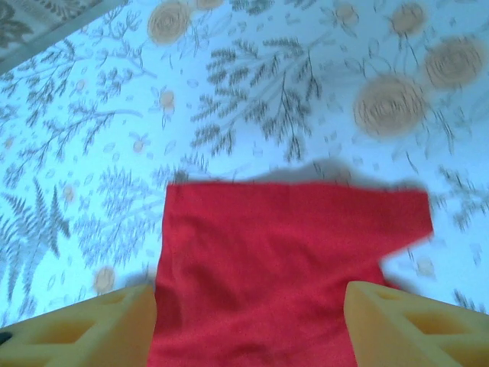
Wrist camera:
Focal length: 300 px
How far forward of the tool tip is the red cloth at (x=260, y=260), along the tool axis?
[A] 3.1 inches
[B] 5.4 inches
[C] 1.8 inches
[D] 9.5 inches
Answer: A
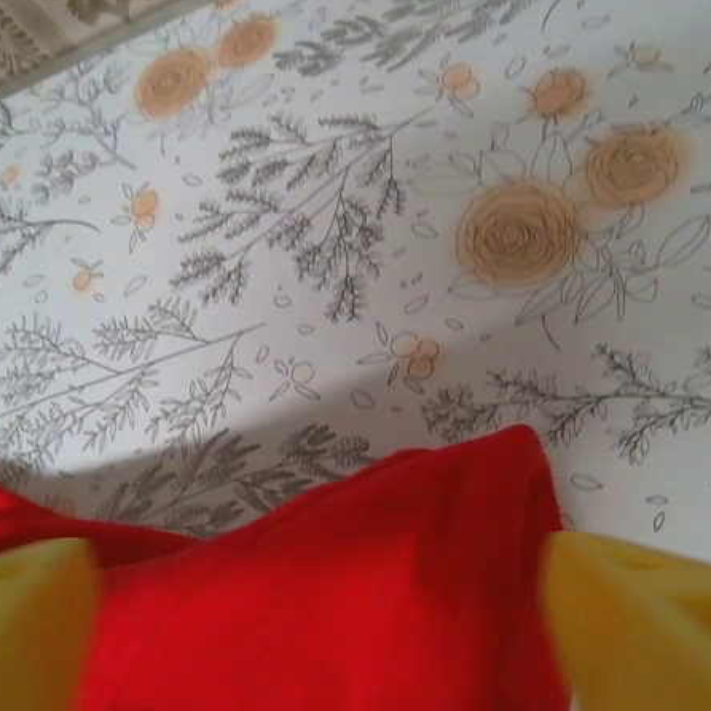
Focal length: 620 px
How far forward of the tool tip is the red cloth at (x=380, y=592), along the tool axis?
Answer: 0.9 inches.
